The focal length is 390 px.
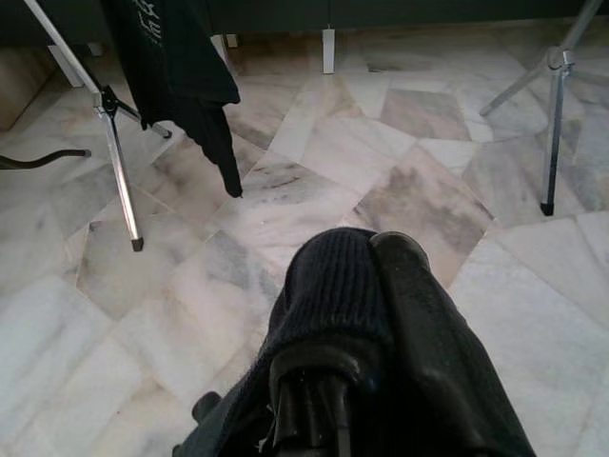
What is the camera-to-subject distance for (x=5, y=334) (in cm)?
88.8

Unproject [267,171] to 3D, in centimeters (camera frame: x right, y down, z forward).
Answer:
(-11.1, -15.7, 116.2)

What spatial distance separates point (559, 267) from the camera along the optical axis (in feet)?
3.00

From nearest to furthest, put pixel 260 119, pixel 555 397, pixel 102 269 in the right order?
pixel 555 397 < pixel 102 269 < pixel 260 119

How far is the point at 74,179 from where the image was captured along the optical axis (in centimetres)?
119.0

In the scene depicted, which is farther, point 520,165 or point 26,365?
point 520,165

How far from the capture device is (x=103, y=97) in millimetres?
897

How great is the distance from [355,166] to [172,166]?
0.57 meters

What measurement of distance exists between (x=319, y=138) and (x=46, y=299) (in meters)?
0.88

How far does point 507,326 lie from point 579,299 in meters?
0.19

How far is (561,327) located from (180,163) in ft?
3.62

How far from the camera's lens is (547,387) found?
76.0cm

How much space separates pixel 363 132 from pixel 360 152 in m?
0.10

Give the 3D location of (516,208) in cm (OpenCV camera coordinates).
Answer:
(56.9, -4.0, 102.6)

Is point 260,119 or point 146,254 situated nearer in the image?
point 146,254

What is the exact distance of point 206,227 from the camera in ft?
3.42

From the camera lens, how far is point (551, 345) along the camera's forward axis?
2.650 ft

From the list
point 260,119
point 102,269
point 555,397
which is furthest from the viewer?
point 260,119

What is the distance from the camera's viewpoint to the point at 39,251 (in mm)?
1023

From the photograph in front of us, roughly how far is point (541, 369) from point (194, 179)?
99.8 centimetres

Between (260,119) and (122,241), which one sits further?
(260,119)

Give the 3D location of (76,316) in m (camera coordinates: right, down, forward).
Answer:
(-0.540, 0.220, 0.906)

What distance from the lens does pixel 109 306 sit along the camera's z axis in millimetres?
916
